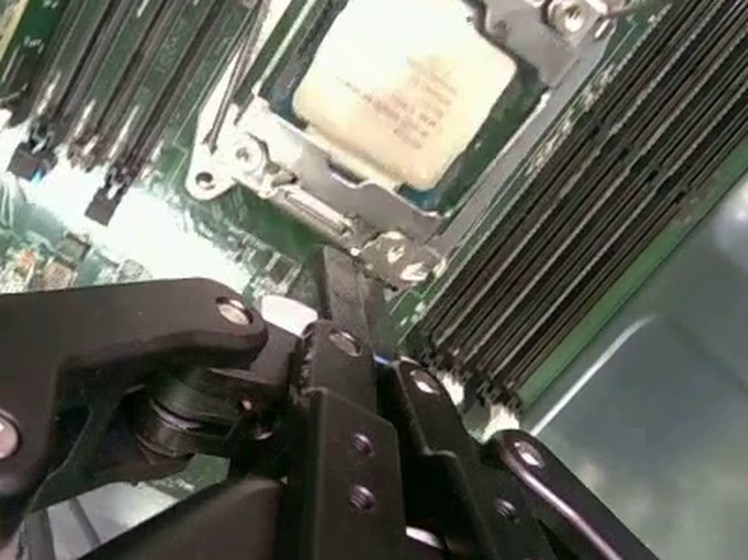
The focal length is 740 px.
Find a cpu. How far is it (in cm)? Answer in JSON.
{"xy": [409, 71], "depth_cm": 17.7}
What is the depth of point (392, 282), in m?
0.208
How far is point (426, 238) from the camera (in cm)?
19.9
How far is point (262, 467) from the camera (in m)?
0.106
